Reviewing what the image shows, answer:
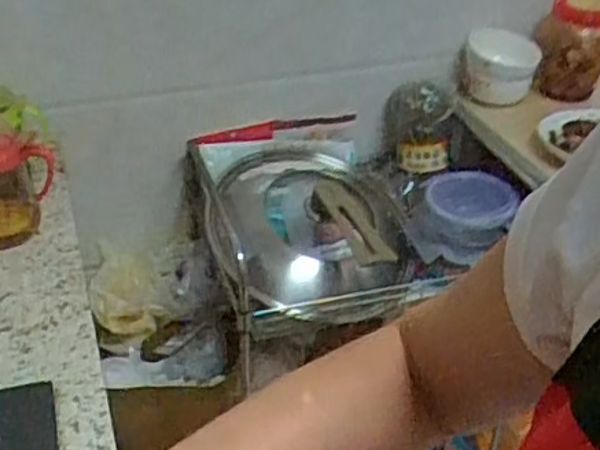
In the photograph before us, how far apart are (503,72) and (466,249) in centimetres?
32.0

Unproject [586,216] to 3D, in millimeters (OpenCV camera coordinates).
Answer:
(106, -3, 303)

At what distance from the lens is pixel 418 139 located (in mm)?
1320

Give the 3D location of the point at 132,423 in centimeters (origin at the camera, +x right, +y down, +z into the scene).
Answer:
(-23.1, 27.3, 109.6)

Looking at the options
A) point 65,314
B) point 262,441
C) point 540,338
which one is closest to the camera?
point 540,338

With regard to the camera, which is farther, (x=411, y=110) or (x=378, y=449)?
(x=411, y=110)

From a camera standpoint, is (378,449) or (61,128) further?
(61,128)

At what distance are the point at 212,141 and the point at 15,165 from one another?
345 millimetres

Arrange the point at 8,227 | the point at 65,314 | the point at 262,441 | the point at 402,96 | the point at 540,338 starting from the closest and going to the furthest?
1. the point at 540,338
2. the point at 262,441
3. the point at 65,314
4. the point at 8,227
5. the point at 402,96

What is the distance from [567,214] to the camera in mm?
317

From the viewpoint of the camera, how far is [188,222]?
1.273 metres

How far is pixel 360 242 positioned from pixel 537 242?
2.866 feet

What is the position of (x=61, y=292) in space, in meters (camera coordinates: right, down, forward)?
(-0.281, 0.080, 0.935)

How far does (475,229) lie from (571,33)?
0.389 m

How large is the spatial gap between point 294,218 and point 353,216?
10.4 cm

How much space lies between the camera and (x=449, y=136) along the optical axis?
131.1cm

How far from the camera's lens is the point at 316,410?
42.1 centimetres

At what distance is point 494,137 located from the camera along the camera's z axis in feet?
4.288

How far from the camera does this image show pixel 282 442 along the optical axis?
0.403 metres

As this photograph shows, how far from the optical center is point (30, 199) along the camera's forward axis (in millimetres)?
1009

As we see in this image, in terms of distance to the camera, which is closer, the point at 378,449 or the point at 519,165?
the point at 378,449

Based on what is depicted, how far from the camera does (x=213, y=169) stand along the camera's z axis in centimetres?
126.4

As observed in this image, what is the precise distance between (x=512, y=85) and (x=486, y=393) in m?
0.946
